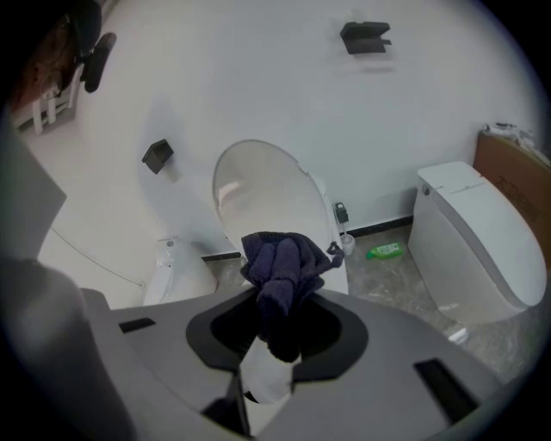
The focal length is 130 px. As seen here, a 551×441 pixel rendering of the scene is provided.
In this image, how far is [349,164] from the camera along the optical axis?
1.803 feet

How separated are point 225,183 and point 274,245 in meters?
0.319

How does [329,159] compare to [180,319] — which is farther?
[329,159]

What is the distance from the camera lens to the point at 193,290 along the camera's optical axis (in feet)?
2.726

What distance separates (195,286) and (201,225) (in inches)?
19.55

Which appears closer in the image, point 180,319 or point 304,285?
point 180,319

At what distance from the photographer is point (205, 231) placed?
3.419ft

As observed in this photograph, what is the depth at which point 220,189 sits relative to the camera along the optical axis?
0.367 metres

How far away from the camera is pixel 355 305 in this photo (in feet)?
0.206

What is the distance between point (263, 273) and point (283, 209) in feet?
1.000

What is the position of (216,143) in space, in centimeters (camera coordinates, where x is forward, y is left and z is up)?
(55.6, 30.6, 38.7)

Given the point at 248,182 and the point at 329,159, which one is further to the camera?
the point at 329,159

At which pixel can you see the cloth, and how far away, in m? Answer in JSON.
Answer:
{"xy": [284, 259], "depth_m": 0.093}

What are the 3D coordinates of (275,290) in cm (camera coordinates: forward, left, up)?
(7.4, 0.1, -4.3)

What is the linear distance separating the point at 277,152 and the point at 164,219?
132.5 cm

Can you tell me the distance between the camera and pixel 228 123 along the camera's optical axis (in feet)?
1.611

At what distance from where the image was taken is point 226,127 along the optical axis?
0.501 meters

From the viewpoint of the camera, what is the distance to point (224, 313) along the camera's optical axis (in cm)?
5.9
